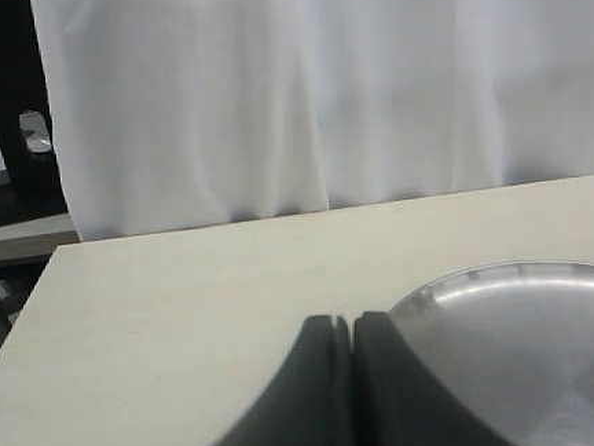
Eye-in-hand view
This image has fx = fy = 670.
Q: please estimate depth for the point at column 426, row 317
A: approximately 0.490 m
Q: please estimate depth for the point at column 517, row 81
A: approximately 0.658 m
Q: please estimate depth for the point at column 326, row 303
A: approximately 0.542 m
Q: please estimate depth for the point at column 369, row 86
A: approximately 0.647 m
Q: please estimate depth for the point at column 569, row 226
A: approximately 0.613 m
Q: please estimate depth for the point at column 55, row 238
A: approximately 0.844 m
